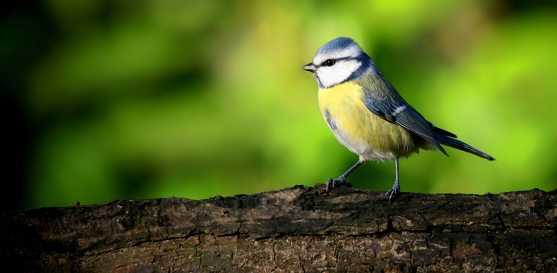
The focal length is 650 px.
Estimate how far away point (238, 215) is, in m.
0.237
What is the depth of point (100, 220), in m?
0.235
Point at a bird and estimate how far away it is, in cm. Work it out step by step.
Pixel: (372, 112)
Endpoints: (314, 57), (494, 159)
Size in the image = sqrt((494 - 314)**2 + (159 - 57)**2) = 207 px
Physical size ~ 9.4 cm
Depth = focal length * physical size / size in the image = 650 * 9.4 / 207 = 29.5 cm
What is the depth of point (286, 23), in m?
0.325
